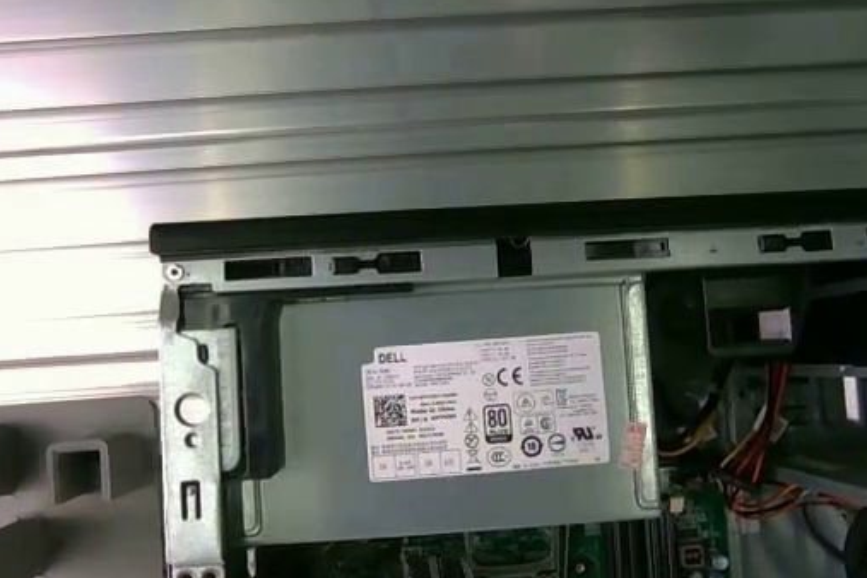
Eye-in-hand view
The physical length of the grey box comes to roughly 0.12 meters.
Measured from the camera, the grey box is 0.22 meters away.
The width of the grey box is 0.08 meters.
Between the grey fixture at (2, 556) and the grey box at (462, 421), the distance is 0.25 meters.
